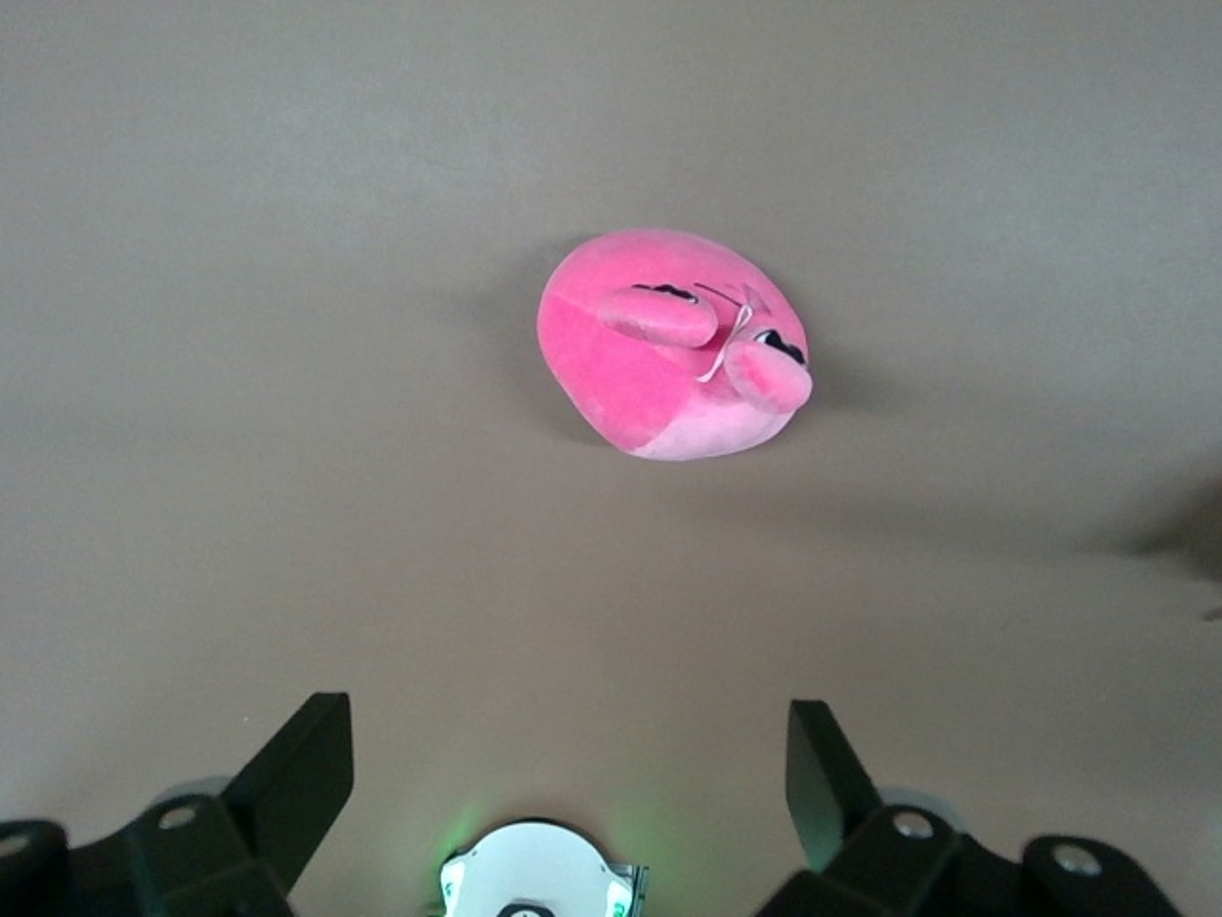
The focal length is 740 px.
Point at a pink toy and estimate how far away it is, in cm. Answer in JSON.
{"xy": [673, 342], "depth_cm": 38.4}
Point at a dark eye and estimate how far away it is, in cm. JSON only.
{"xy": [770, 335], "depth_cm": 40.8}
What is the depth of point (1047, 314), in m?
0.539
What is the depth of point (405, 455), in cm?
59.4
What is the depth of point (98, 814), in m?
0.710
